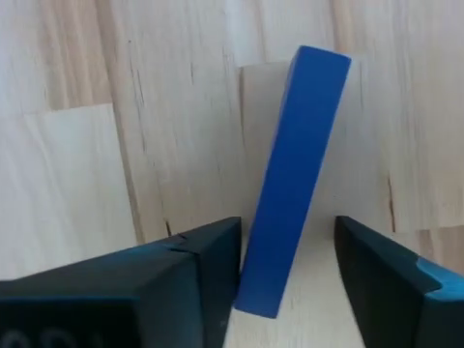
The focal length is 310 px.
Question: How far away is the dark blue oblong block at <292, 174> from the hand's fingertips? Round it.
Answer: About 0.03 meters.

